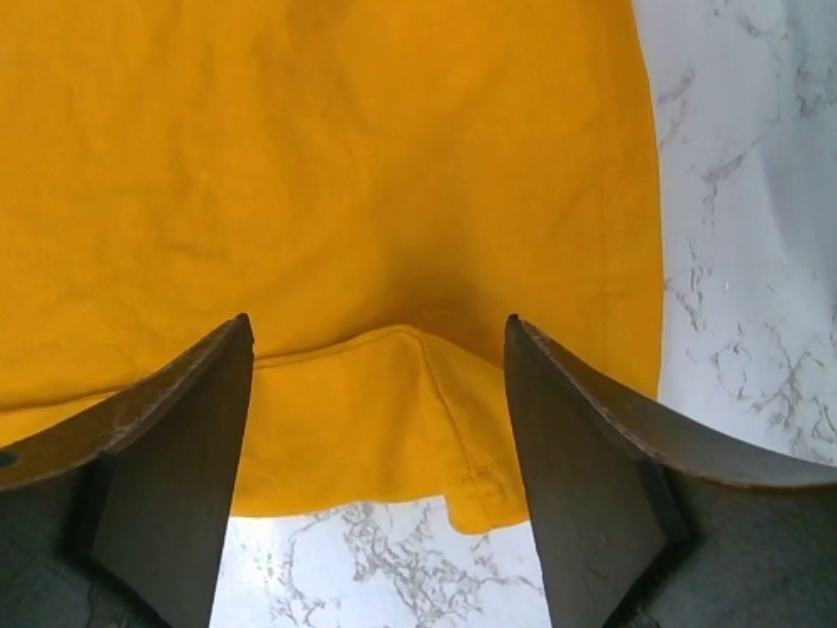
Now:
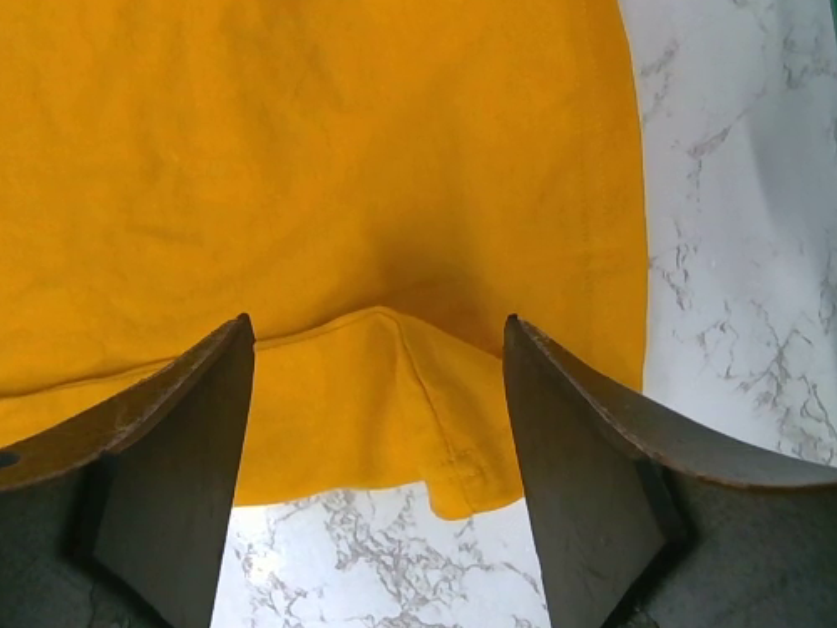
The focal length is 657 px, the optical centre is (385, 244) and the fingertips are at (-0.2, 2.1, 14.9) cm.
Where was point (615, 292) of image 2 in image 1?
[630, 312]
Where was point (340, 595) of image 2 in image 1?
[357, 606]
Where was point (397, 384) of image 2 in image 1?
[419, 401]
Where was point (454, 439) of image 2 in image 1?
[475, 456]
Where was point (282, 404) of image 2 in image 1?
[304, 418]
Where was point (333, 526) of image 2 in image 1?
[352, 538]
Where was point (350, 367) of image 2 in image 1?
[373, 383]
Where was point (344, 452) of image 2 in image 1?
[364, 467]
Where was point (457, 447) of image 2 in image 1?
[478, 464]
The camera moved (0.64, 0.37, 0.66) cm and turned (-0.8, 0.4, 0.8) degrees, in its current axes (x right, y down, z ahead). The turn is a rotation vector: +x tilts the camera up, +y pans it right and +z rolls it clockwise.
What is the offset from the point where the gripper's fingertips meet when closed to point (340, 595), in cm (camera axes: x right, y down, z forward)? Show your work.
In image 1: (357, 606)
Lens distortion: small
Corrected for the turn = (357, 606) rotated by (0.8, -0.4, -0.8) degrees = (358, 595)
Shift in x = 358 − 340 = 18 px
Pixels from centre = 358 − 385 = -27 px
Depth = (focal length × move right − pixels from centre × move ahead) ÷ shift = (657 × 0.64 − (-27) × 0.66) ÷ 18 = (420.48 − (-17.82)) ÷ 18 = 438.3 ÷ 18 = 24.4 cm
Right of the camera = (x − centre x) × depth ÷ focal length = (340 − 385) × 24.4 ÷ 657 = -1.7 cm
Down from the camera = (y − centre y) × depth ÷ focal length = (595 − 244) × 24.4 ÷ 657 = 13.0 cm
Offset = (right, down, depth) − fingertips = (-1.7, 13.0, 24.4) − (-0.2, 2.1, 14.9) = (-1.5, 10.9, 9.5) cm
If I closed now, would that point be between the fingertips? no
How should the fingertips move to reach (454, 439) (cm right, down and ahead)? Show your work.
In image 1: (475, 456)
Lens distortion: small
Corrected for the turn = (475, 456) rotated by (0.8, -0.4, -0.8) degrees = (473, 444)
Shift in x = 473 − 454 = 19 px
Pixels from centre = 473 − 385 = 88 px
Depth = (focal length × move right − pixels from centre × move ahead) ÷ shift = (657 × 0.64 − 88 × 0.66) ÷ 19 = (420.48 − 58.08) ÷ 19 = 362.4 ÷ 19 = 19.1 cm
Right of the camera = (x − centre x) × depth ÷ focal length = (454 − 385) × 19.1 ÷ 657 = 2.0 cm
Down from the camera = (y − centre y) × depth ÷ focal length = (439 − 244) × 19.1 ÷ 657 = 5.7 cm
Offset = (right, down, depth) − fingertips = (2.0, 5.7, 19.1) − (-0.2, 2.1, 14.9) = (2.2, 3.6, 4.2) cm
If I closed now, would that point be between the fingertips? no
